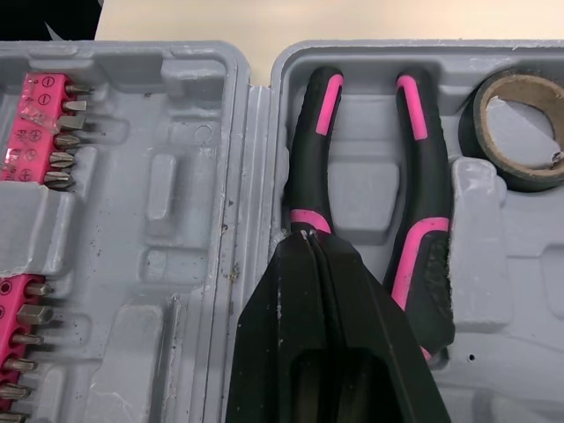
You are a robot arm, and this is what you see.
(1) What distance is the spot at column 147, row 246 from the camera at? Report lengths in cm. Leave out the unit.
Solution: 12.4
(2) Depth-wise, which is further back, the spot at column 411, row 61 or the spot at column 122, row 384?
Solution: spot at column 411, row 61
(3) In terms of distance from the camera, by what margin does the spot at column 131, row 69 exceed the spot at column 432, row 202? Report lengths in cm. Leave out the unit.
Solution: 2.8
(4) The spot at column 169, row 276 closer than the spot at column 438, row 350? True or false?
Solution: false
